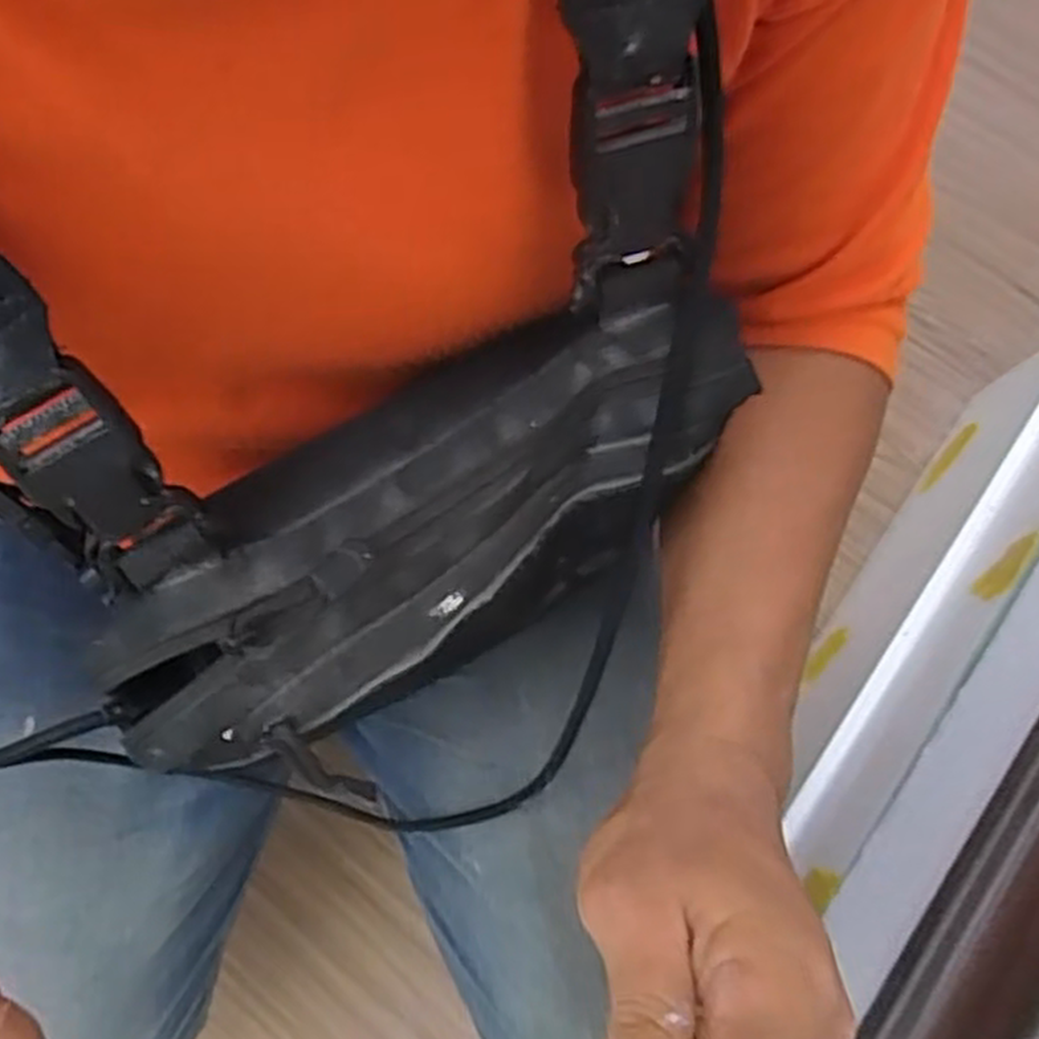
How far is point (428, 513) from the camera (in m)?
0.273
